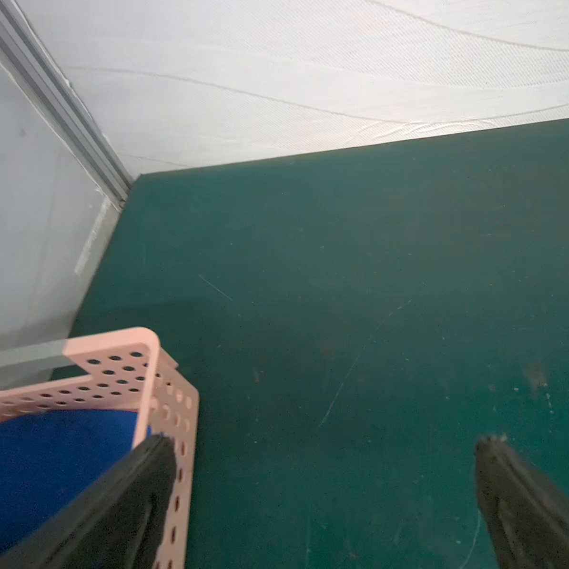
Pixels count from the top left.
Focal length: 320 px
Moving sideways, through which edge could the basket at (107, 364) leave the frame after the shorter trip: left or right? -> left
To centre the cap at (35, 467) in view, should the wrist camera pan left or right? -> left
